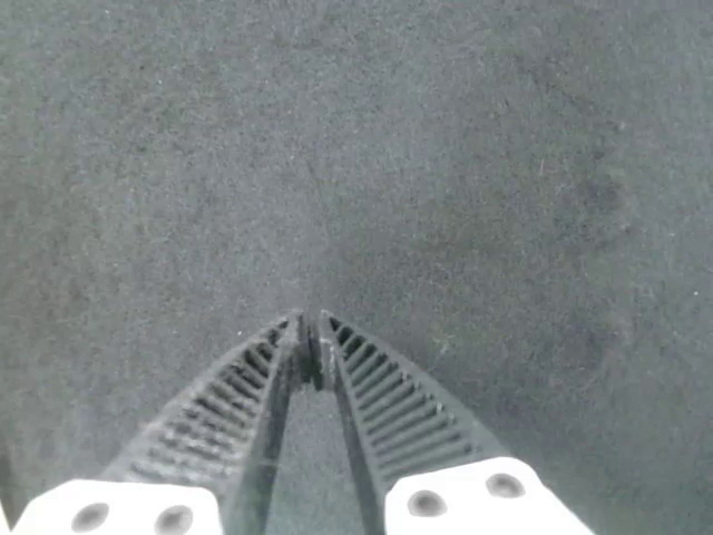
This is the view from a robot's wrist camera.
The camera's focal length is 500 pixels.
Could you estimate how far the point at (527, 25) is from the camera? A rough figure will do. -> 17 centimetres.
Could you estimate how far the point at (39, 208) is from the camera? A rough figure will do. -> 15 centimetres.
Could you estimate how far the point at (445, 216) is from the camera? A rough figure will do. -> 16 centimetres.
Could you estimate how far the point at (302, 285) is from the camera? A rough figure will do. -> 15 centimetres.
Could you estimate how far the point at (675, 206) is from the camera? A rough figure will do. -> 16 centimetres.
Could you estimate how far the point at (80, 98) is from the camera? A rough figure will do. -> 16 centimetres.
